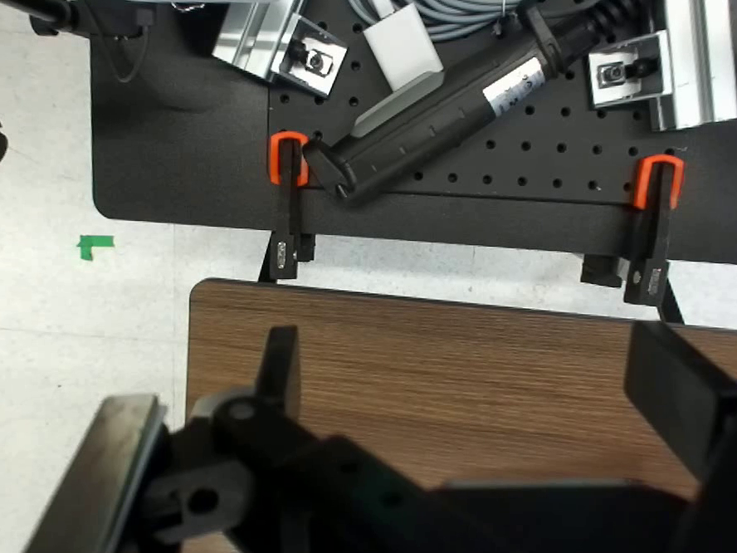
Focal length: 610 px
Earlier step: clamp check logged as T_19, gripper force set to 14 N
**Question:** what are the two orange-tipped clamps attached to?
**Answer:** The edge of the black table

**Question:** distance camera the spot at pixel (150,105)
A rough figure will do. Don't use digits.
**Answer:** five hundred twenty-three millimetres

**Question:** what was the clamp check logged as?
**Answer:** T_19

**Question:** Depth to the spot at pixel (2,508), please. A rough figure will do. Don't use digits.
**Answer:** one thousand three hundred seventy millimetres

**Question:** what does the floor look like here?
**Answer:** It's a pale, whitish tiled floor with faint seams.

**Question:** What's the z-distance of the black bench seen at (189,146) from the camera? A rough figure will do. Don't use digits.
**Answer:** five hundred twenty-eight millimetres

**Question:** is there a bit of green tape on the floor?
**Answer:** Yes, there is

